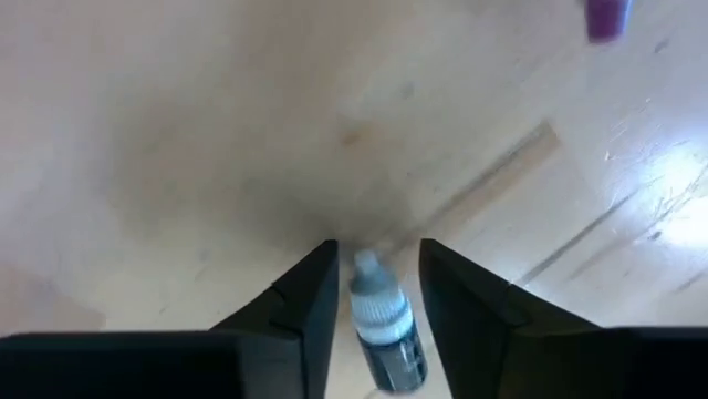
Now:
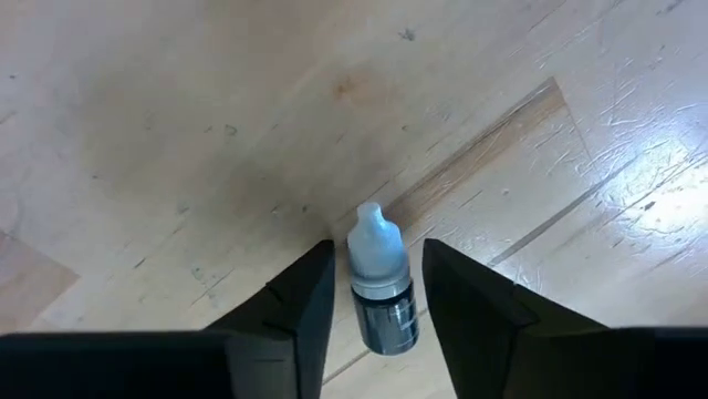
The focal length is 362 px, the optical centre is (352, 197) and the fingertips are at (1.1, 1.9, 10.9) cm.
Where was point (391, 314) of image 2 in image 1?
[397, 356]
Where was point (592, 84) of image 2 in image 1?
[585, 126]
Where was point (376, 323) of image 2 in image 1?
[384, 361]
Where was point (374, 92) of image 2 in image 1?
[378, 141]
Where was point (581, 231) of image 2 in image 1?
[589, 262]
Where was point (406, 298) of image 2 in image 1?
[410, 339]
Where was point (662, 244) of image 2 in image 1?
[674, 271]
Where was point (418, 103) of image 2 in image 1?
[420, 150]
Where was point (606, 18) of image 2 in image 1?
[593, 66]
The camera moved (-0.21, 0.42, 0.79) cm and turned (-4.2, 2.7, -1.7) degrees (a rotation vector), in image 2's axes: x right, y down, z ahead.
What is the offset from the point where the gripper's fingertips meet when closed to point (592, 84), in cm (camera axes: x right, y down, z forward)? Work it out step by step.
In image 1: (585, 126)
Lens distortion: small
Without the rotation = (585, 126) rotated by (4.2, -2.7, 1.7) degrees = (567, 107)
Shift in x = 567 - 592 = -25 px
Pixels from centre = 567 - 352 = 215 px
Depth = (focal length * move right - pixels from centre * move ahead) / shift = (362 * (-0.21) - 215 * 0.79) / (-25) = (-76.02 - 169.85) / (-25) = -245.87 / (-25) = 9.8 cm
Right of the camera = (x - centre x) * depth / focal length = (592 - 352) * 9.8 / 362 = 6.5 cm
Down from the camera = (y - centre y) * depth / focal length = (84 - 197) * 9.8 / 362 = -3.1 cm
Offset = (right, down, depth) - fingertips = (6.5, -3.1, 9.8) - (1.1, 1.9, 10.9) = (5.4, -5.0, -1.1) cm
Between the fingers? no
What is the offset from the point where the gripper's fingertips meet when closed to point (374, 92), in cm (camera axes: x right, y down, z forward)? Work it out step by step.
In image 1: (378, 141)
Lens distortion: small
Without the rotation = (378, 141) rotated by (4.2, -2.7, 1.7) degrees = (363, 114)
Shift in y = 114 - 92 = 22 px
Pixels from centre = 114 - 197 = -83 px
Depth = (focal length * move down - pixels from centre * move ahead) / shift = (362 * 0.42 - (-83) * 0.79) / 22 = (152.04 - (-65.57)) / 22 = 217.61 / 22 = 9.9 cm
Right of the camera = (x - centre x) * depth / focal length = (374 - 352) * 9.9 / 362 = 0.6 cm
Down from the camera = (y - centre y) * depth / focal length = (92 - 197) * 9.9 / 362 = -2.9 cm
Offset = (right, down, depth) - fingertips = (0.6, -2.9, 9.9) - (1.1, 1.9, 10.9) = (-0.5, -4.8, -1.0) cm
Between the fingers? no
